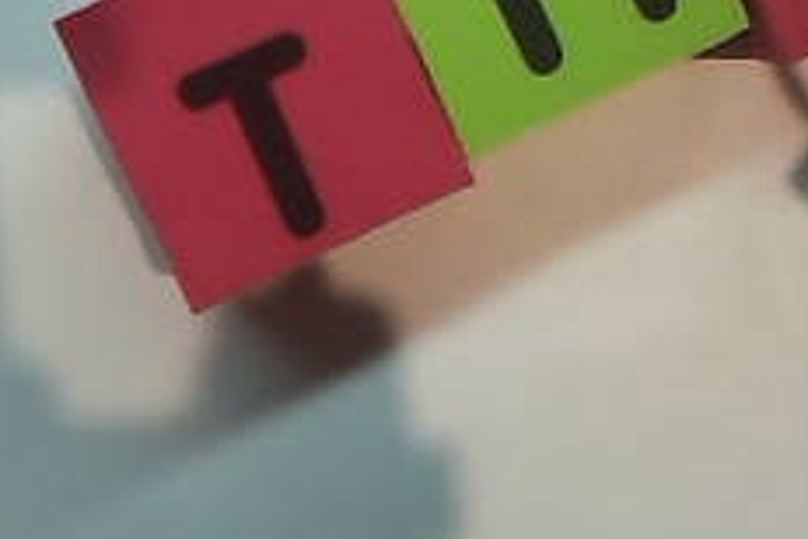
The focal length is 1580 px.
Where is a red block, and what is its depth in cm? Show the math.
Pixel: (278, 124)
Edge pixels: (124, 166), (406, 36)
Size in pixels = √((406 − 124)² + (166 − 36)²) = 311 px
Real size ≈ 4.8 cm
Distance from the camera = focal length × real size ÷ size in pixels = 1580 × 4.8 ÷ 311 = 24.4 cm
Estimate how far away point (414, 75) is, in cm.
24.9
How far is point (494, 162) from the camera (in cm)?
29.8
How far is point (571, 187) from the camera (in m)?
0.298
